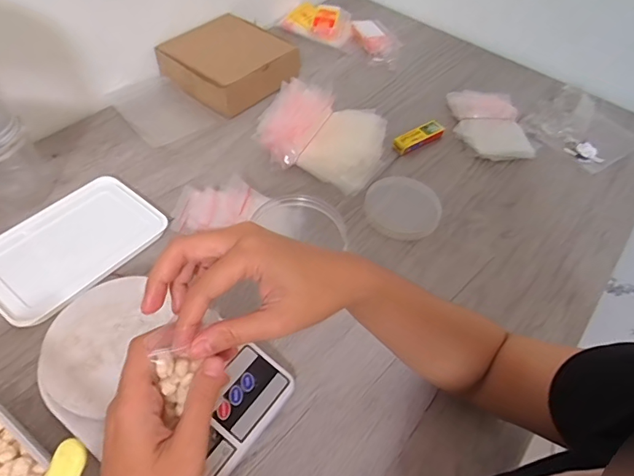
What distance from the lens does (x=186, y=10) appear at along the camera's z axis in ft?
2.56

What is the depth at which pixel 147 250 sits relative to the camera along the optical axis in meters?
0.52

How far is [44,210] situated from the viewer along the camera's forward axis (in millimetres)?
541

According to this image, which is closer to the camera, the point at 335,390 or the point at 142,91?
the point at 335,390

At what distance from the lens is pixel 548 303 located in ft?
1.73

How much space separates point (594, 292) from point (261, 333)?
0.47 metres

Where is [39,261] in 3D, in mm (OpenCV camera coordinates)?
(-313, 27, 500)

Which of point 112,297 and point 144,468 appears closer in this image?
point 144,468

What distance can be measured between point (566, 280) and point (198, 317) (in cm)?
48.7

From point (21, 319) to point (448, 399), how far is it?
436mm

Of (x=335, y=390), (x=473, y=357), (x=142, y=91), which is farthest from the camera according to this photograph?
(x=142, y=91)

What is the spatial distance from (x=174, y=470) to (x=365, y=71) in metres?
0.73

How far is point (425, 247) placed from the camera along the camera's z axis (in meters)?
0.56

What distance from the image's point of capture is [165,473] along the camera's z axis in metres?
0.23

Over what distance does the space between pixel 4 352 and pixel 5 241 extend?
0.454ft

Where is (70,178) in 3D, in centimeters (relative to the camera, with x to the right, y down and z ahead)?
(-32.2, -7.8, 58.0)

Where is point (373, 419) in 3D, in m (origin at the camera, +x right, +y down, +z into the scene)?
(0.054, 0.172, 0.421)

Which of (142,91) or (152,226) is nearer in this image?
(152,226)

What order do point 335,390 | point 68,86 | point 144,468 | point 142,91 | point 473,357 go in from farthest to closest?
point 142,91 → point 68,86 → point 335,390 → point 473,357 → point 144,468

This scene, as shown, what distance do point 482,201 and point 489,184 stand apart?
0.04 metres

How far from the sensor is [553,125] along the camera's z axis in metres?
0.75

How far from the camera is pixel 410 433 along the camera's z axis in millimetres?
414

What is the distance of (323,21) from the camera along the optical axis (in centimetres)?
83.4
